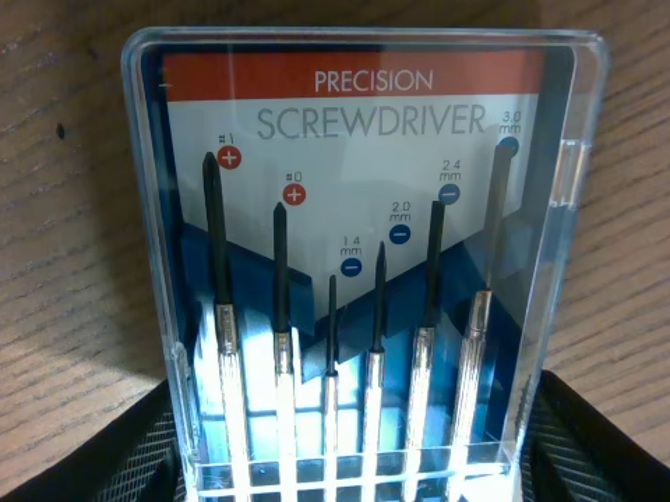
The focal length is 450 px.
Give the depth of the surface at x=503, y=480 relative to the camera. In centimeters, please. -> 9.0 cm
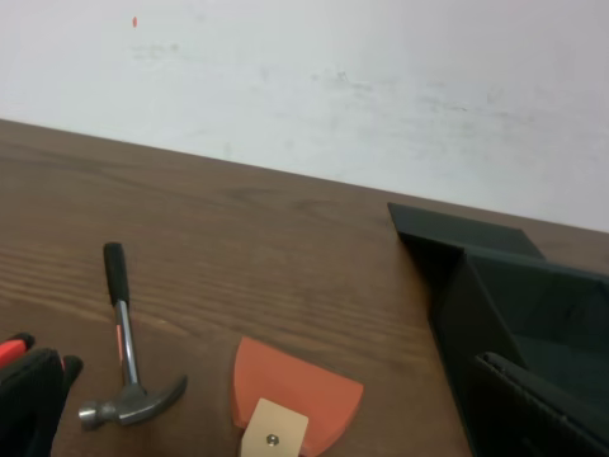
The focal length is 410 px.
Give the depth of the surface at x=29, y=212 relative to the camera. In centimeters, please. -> 39.3 cm
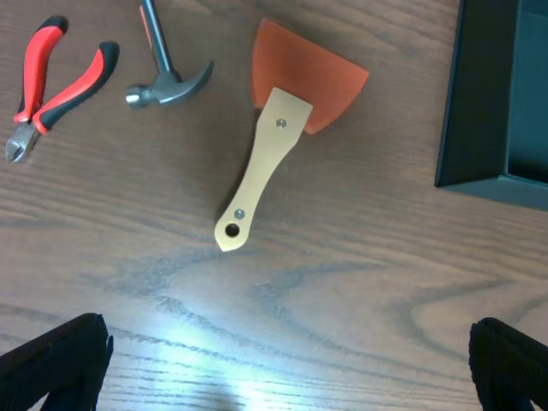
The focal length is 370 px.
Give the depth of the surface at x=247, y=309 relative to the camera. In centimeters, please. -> 28.5 cm
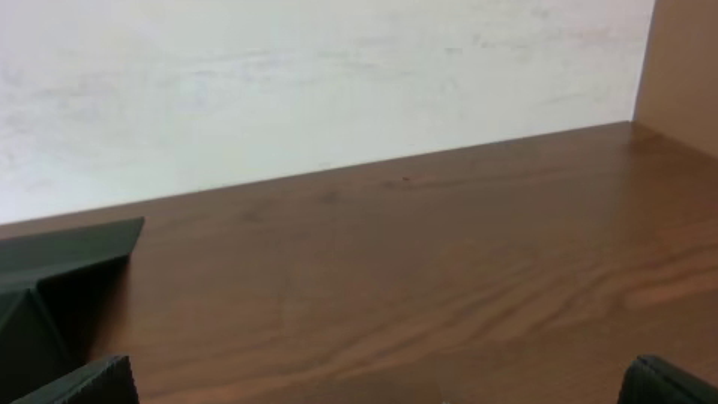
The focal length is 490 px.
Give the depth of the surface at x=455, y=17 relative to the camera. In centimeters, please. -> 58.9 cm
